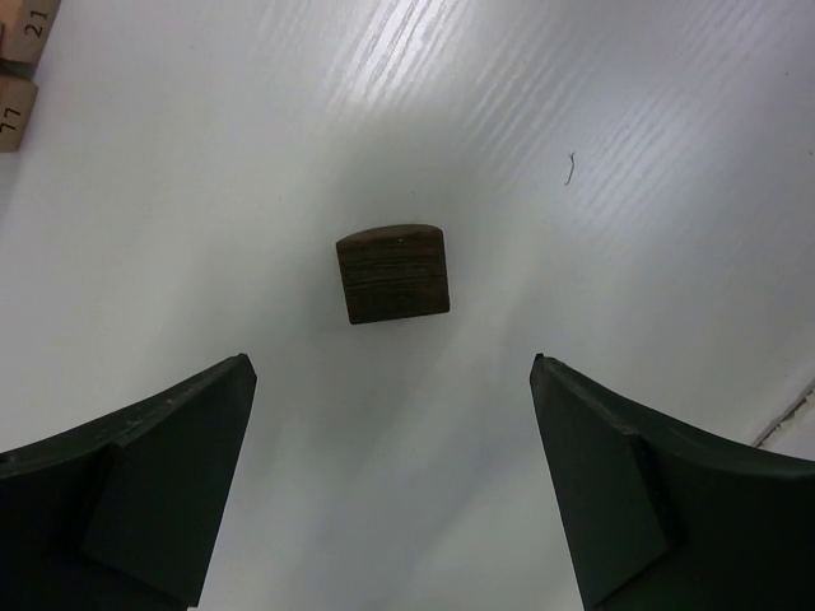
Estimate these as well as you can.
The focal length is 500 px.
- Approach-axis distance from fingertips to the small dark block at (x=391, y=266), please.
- Estimated 3.6 cm.
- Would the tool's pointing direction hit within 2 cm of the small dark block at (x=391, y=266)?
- yes
